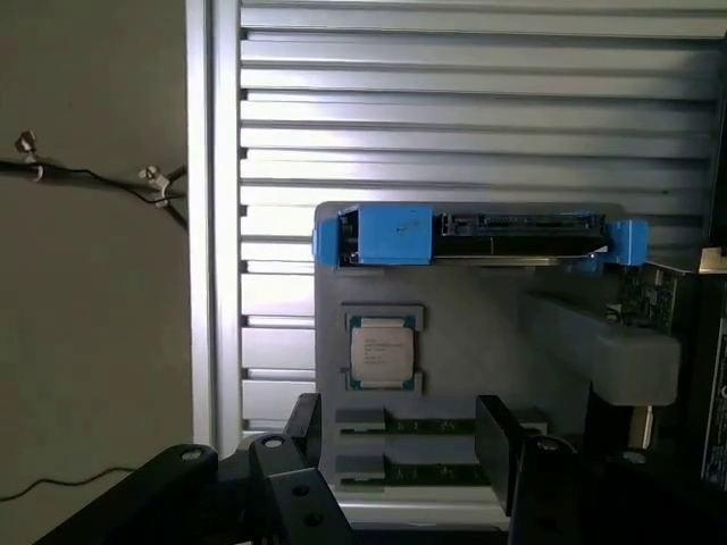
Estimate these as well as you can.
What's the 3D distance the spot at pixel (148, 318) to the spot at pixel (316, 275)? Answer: approx. 96.4 cm
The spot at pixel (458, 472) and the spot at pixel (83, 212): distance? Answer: approx. 112.9 cm
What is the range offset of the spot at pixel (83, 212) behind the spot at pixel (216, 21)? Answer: approx. 80.0 cm
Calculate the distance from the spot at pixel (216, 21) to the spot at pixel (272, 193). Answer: approx. 11.9 cm
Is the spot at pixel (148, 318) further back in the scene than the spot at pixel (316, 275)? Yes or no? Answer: yes
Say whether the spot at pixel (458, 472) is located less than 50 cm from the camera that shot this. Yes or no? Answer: yes
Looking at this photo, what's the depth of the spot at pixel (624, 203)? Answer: approx. 30.8 cm
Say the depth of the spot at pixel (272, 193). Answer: approx. 30.9 cm
